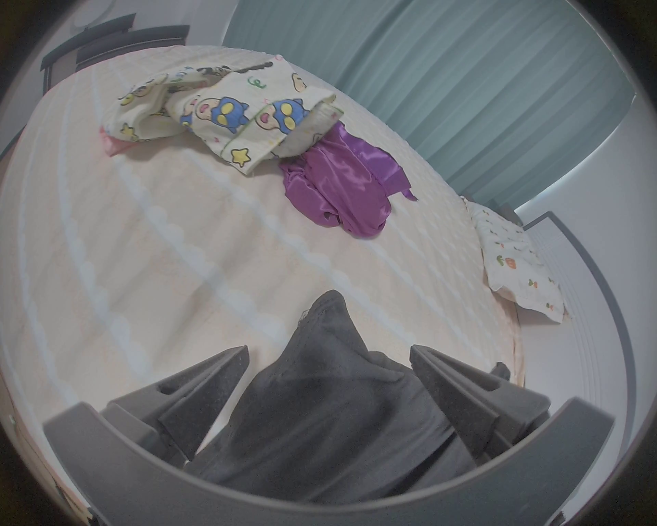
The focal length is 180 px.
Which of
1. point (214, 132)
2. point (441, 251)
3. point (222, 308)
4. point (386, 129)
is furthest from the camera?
point (386, 129)

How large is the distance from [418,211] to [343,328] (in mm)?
348

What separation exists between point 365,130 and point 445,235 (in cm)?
41.3

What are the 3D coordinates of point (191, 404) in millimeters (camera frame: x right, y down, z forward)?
(-48, 50, 42)

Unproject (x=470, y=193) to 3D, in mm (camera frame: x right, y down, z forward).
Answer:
(1104, -534, 1080)

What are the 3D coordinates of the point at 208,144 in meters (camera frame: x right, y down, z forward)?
(-0.134, -0.133, 0.154)

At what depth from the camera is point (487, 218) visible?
661 millimetres

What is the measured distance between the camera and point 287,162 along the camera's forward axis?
20.8 cm

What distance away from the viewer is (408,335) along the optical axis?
7.39 inches

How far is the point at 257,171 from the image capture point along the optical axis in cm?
18.7

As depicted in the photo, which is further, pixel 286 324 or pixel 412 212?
pixel 412 212

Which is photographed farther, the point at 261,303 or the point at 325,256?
the point at 325,256

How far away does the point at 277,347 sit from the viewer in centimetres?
12.1

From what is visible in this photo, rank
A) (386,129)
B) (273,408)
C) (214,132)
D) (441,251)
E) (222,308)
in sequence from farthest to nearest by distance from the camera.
(386,129)
(441,251)
(214,132)
(222,308)
(273,408)

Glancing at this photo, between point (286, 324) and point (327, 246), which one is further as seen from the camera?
point (327, 246)

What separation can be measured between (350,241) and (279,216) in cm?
8.7

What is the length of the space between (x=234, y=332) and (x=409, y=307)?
19.5cm

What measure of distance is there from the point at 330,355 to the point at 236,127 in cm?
22.8

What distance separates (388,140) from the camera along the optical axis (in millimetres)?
580

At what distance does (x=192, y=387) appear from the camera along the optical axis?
1.84 inches

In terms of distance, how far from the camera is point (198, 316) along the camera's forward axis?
0.104m

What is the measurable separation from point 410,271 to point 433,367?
0.635 ft

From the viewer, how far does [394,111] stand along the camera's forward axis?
972 mm
